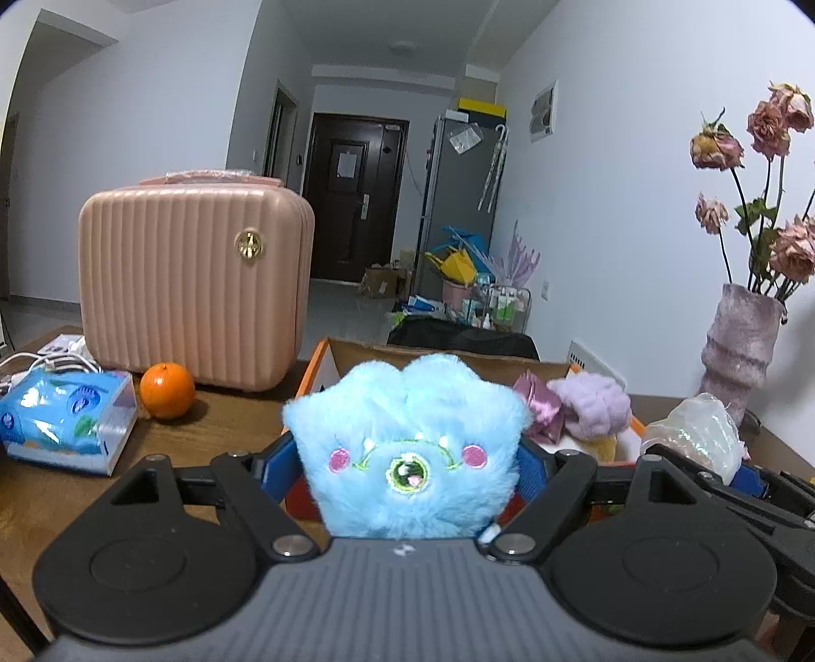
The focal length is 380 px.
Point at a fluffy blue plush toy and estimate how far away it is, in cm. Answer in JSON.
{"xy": [407, 438], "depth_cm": 11.8}
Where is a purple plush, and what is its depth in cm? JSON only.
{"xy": [591, 407], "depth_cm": 29.0}
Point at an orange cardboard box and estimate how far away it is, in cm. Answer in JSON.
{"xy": [316, 371], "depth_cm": 35.5}
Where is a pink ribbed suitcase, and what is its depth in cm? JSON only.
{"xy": [193, 285], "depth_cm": 35.9}
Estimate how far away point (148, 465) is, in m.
0.083
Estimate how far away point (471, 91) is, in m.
3.022
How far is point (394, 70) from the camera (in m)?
3.557
